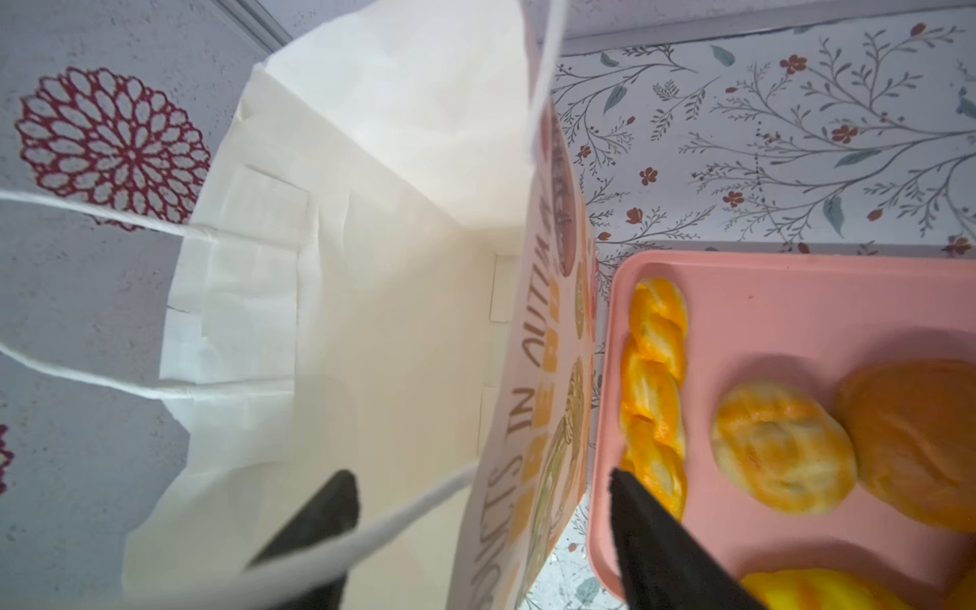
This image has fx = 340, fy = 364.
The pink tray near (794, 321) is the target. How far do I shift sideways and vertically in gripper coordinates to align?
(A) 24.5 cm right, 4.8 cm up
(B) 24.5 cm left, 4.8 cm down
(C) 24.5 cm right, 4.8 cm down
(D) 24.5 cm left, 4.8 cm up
C
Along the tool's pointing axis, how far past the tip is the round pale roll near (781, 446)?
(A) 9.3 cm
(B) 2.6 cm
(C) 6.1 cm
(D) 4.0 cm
A
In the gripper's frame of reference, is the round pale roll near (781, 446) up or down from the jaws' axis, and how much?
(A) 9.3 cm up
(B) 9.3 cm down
B
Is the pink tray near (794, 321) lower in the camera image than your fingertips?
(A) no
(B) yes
A
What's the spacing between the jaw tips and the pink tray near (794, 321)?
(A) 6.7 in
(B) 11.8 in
B
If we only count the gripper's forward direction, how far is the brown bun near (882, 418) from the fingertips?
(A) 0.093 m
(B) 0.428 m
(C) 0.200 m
A
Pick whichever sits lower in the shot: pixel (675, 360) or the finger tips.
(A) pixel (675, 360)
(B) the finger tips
B
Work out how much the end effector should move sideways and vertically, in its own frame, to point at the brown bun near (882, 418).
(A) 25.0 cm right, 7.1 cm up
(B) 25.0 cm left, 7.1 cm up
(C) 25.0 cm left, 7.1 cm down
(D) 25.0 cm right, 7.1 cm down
D
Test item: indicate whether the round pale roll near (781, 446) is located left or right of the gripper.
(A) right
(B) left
A
